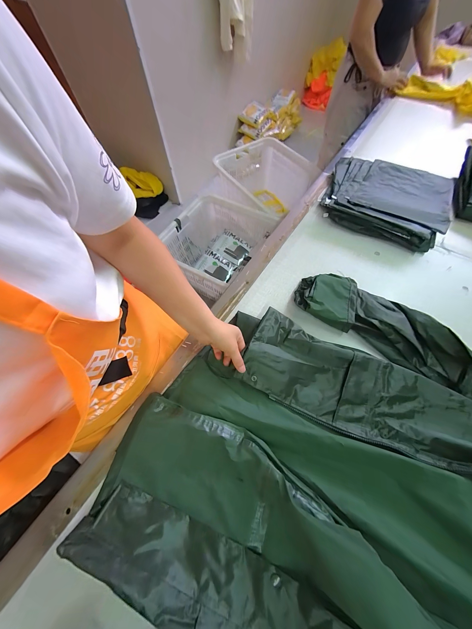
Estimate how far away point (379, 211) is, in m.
0.65
